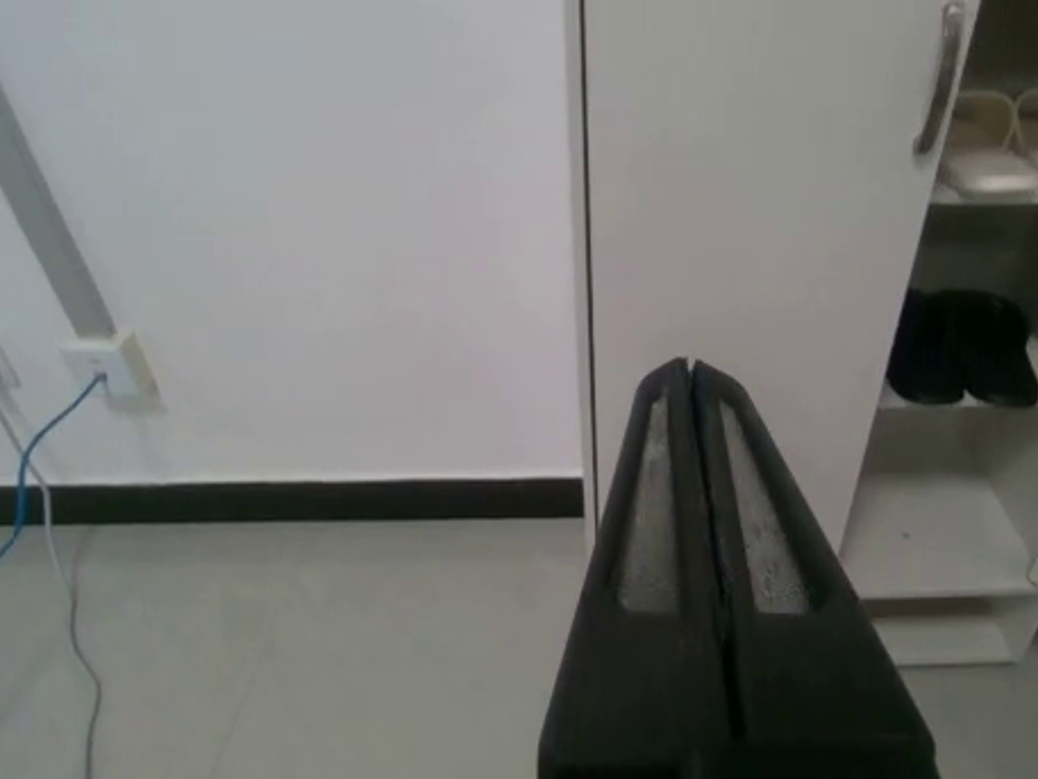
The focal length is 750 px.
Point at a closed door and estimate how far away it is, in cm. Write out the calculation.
Position in the image: (757, 296)
Edge pixels: (591, 275), (909, 275)
Size in pixels = 909 - 591 = 318 px
Actual size ≈ 22.1 cm
Distance = focal length * actual size / size in pixels = 750 * 22.1 / 318 = 52.1 cm
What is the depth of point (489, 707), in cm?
79.0
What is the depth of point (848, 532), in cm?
80.0
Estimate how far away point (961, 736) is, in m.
0.775
